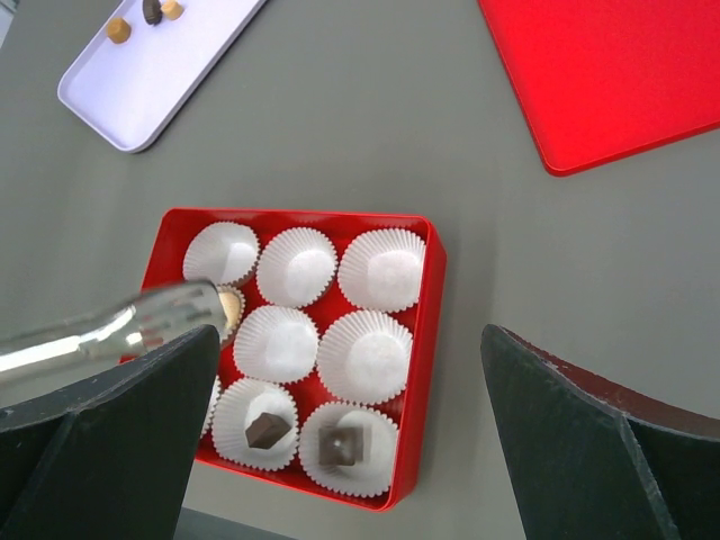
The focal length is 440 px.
Which is closer to the gripper's fingertips, the red tray located at (181, 224) or the chocolate located at (268, 428)? The chocolate.
